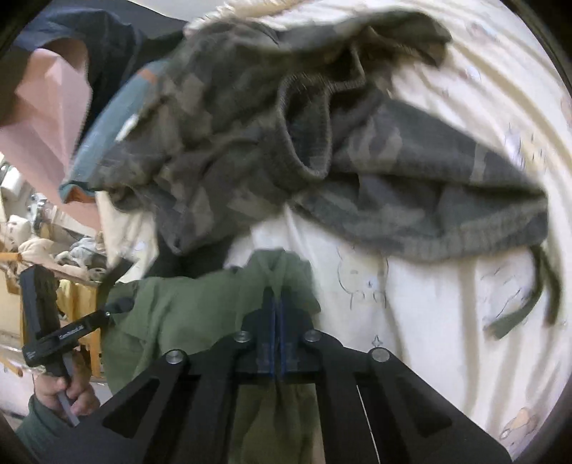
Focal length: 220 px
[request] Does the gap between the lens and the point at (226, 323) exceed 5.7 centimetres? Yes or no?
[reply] yes
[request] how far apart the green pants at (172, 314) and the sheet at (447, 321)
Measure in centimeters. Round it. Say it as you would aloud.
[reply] eighteen centimetres
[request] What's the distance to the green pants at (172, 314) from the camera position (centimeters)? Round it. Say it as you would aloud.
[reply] fifteen centimetres
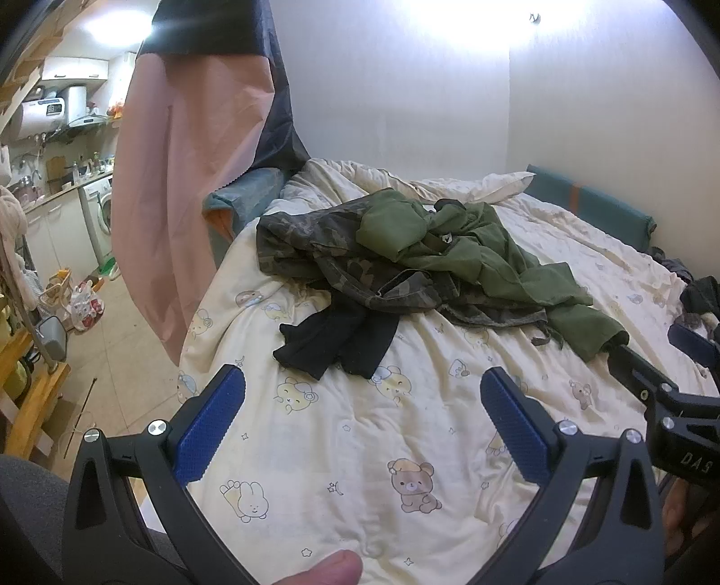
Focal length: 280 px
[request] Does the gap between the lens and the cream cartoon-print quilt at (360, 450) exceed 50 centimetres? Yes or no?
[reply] no
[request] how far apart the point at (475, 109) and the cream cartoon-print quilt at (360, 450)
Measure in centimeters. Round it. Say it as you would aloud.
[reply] one hundred eighty-seven centimetres
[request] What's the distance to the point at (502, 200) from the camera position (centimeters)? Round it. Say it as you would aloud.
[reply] one hundred ten centimetres
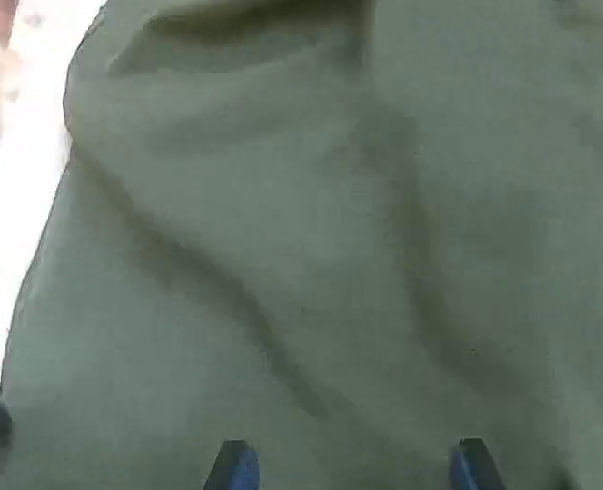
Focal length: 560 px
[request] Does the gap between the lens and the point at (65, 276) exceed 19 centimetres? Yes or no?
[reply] yes
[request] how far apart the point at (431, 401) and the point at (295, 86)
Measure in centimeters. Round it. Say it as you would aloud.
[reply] sixteen centimetres
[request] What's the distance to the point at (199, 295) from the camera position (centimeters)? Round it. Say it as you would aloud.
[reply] twenty-five centimetres
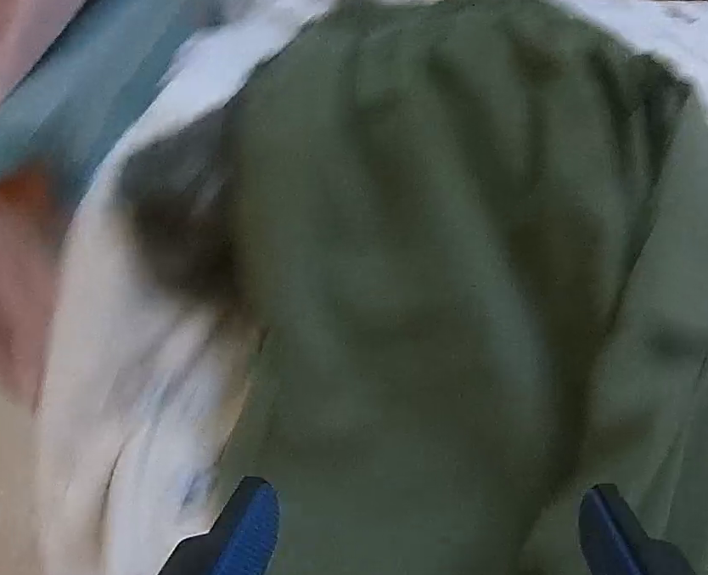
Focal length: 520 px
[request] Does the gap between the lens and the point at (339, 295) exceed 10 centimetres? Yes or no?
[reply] yes
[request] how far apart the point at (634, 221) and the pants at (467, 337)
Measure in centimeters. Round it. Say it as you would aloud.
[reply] ten centimetres
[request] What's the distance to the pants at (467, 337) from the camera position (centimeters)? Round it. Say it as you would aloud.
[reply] twenty-four centimetres
